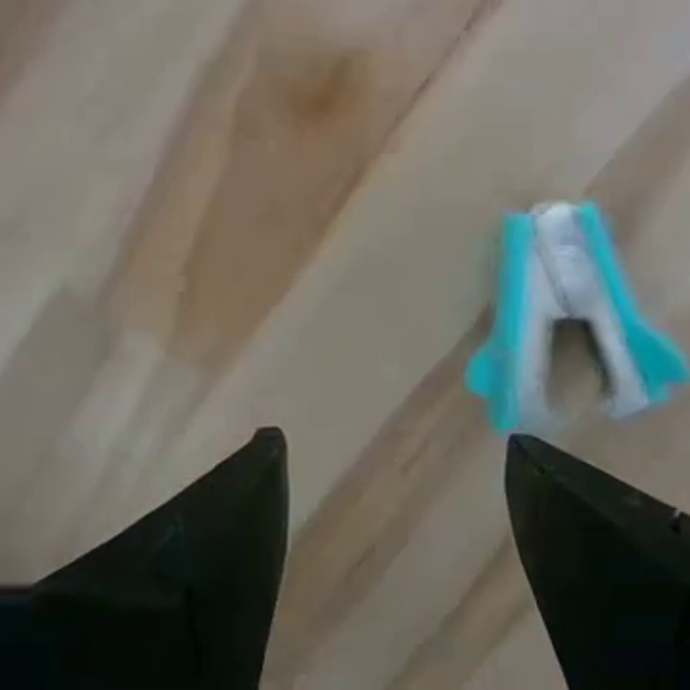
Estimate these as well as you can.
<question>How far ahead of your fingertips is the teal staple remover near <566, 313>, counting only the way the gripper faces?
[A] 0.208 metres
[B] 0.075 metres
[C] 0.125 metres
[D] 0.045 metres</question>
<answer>D</answer>
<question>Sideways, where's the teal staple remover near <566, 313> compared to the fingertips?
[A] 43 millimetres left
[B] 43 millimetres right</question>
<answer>B</answer>
